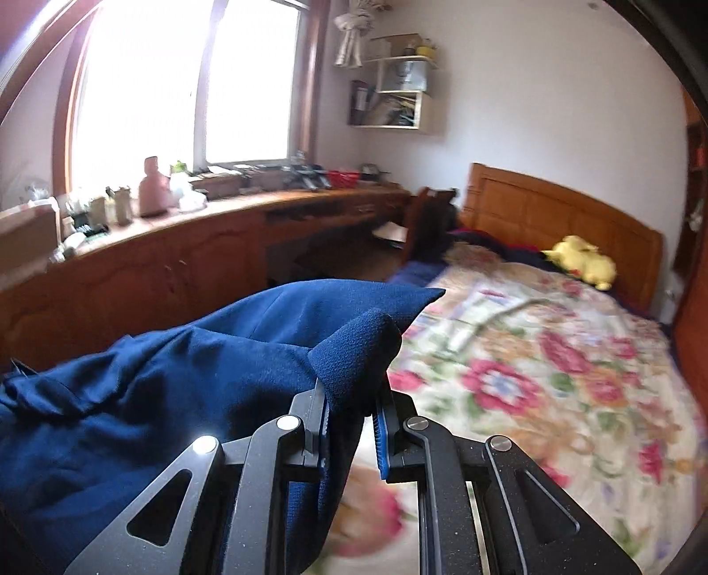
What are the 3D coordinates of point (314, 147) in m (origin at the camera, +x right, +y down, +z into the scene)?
(-0.263, -1.075, 1.670)

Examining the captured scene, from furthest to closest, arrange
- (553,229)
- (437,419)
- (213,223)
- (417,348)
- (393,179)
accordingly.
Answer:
(393,179) > (553,229) > (213,223) > (417,348) > (437,419)

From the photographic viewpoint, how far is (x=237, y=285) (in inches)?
43.48

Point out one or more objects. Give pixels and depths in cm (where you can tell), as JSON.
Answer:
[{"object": "yellow plush toy", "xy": [582, 263], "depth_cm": 100.0}, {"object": "long wooden desk", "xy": [177, 261], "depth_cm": 83.8}, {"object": "blue garment", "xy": [186, 398]}, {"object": "bed", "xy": [553, 376], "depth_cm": 54.1}]

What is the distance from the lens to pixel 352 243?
1.575 metres

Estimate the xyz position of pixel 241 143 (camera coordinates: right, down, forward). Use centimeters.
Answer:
(-67.2, -96.2, 135.4)

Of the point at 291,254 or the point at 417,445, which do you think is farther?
the point at 291,254

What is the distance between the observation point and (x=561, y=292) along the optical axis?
3.255ft

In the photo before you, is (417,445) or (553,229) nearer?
(417,445)

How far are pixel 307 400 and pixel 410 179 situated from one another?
6.415 feet

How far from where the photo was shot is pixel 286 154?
159.9 centimetres

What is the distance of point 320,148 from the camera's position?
1.708 metres

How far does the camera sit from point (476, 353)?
621 millimetres

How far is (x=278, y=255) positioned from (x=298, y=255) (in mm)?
109

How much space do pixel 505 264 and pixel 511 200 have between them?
1.591ft

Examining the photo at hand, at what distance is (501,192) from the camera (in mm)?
1358

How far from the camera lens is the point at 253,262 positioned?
1.138 m

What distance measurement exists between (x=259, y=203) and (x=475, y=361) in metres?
1.002
